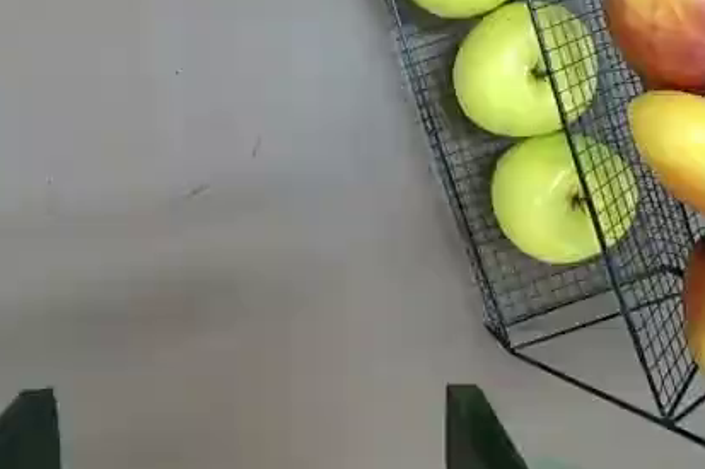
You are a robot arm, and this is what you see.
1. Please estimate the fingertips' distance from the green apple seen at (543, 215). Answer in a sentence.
The green apple seen at (543, 215) sits 0.424 m from the gripper's fingertips.
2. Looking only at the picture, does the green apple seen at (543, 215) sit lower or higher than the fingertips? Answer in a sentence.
In the picture, the green apple seen at (543, 215) appears higher than the fingertips.
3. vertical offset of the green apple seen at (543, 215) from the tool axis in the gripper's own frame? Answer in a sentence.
The up/down offset of the green apple seen at (543, 215) from the tool axis, in the end effector's frame, is 0.033 m down.
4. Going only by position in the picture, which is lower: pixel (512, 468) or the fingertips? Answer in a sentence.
Pixel (512, 468) is lower in the picture.
